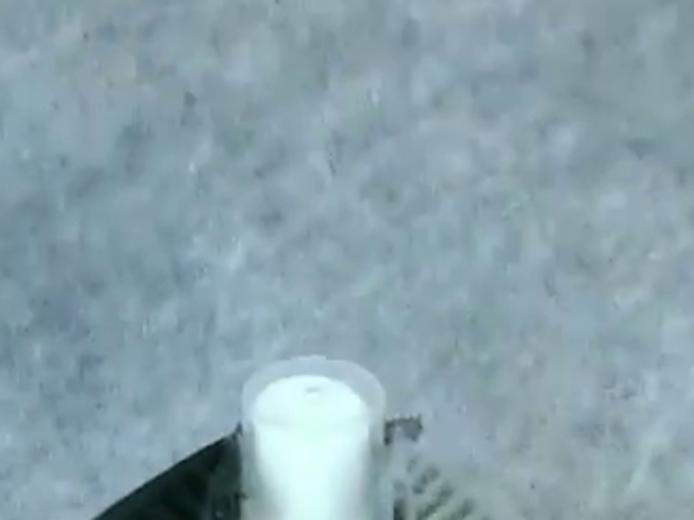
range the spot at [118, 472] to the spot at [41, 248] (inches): 2
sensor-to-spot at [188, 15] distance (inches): 6
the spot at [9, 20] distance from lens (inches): 6
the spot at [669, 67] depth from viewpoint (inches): 6
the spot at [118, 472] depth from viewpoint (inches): 7
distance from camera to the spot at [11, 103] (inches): 6
